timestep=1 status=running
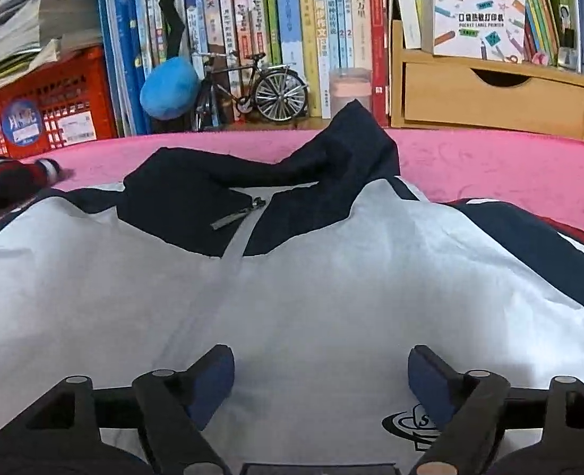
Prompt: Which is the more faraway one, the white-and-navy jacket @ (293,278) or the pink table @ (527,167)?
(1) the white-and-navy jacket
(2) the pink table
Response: 2

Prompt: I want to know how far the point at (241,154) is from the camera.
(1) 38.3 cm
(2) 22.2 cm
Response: 1

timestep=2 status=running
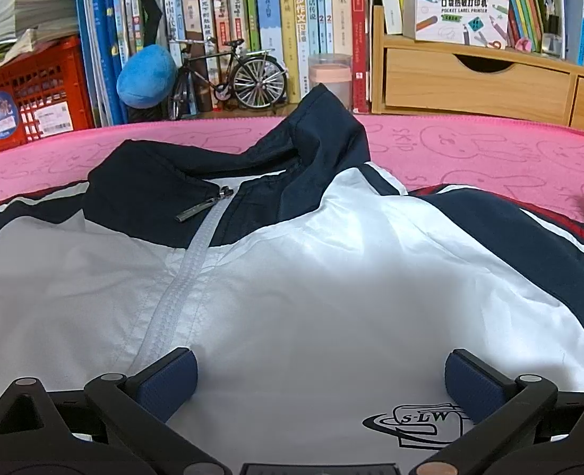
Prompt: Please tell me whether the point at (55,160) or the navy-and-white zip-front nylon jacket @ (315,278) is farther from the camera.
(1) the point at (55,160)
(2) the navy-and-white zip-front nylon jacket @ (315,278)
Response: 1

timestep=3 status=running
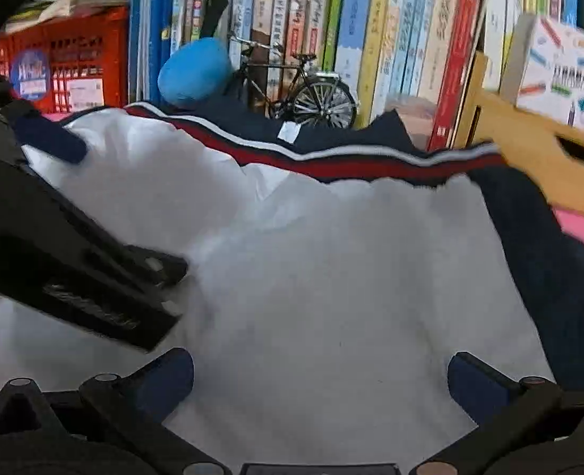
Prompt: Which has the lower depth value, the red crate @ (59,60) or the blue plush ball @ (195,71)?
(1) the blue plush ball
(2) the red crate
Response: 1

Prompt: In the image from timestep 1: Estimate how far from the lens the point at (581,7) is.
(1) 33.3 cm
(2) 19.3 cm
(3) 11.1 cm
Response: 1

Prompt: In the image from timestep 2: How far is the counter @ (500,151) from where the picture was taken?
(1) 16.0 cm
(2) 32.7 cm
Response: 2

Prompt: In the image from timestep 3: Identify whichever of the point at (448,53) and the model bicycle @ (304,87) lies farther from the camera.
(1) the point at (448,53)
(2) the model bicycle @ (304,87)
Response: 2

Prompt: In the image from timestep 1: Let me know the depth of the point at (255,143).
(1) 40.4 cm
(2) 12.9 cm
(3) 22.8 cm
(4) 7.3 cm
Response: 1

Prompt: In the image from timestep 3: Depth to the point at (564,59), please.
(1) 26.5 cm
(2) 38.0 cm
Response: 1

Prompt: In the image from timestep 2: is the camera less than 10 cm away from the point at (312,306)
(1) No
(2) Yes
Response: 1

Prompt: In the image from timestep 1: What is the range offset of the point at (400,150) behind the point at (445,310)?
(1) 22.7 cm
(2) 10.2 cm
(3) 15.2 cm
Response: 1

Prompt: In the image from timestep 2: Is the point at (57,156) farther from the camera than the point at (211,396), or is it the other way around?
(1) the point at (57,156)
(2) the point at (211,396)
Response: 1

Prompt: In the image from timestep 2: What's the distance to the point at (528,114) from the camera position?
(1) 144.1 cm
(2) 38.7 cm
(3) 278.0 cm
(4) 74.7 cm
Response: 2

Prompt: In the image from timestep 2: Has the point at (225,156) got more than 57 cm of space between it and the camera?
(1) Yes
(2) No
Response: 2

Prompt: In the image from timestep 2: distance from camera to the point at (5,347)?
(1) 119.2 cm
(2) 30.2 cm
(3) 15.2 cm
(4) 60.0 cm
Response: 3

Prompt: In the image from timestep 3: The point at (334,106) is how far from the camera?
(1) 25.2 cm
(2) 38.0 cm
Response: 2

